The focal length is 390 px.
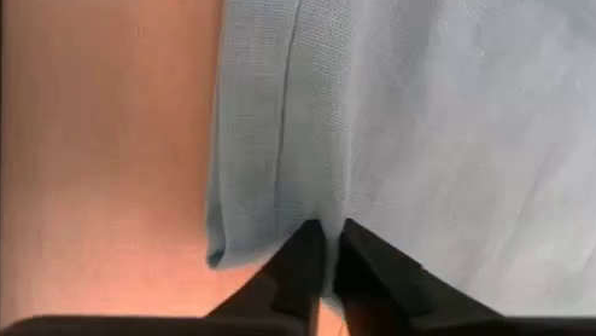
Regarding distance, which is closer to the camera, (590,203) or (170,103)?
(170,103)

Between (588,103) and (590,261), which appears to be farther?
(590,261)

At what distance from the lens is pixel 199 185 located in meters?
0.101

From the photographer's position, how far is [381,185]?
0.381 feet

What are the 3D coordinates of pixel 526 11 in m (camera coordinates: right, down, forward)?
(0.067, -0.046, 0.115)

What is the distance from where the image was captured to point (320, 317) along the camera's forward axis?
0.127 m

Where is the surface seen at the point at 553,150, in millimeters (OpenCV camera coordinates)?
(89, -6, 136)

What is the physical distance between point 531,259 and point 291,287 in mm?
125

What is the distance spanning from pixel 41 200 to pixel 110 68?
35 millimetres

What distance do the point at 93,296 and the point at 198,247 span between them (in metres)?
0.029

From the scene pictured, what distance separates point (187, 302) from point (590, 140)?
0.149m

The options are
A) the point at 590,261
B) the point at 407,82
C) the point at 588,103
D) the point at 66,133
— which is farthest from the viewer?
the point at 590,261

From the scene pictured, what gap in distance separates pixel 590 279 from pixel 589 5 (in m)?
0.113

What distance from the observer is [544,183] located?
0.459 feet

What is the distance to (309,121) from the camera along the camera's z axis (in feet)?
0.332

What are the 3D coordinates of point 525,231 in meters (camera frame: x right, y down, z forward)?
(0.085, 0.024, 0.145)

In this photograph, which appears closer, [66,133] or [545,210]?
[66,133]

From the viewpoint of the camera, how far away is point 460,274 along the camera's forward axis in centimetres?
14.0

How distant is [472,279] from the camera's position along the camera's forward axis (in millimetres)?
143

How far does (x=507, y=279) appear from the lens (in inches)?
5.89

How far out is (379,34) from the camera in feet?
0.335

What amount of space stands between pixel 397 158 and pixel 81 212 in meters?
0.085

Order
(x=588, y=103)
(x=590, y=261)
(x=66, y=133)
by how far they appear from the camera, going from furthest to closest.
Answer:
(x=590, y=261)
(x=588, y=103)
(x=66, y=133)
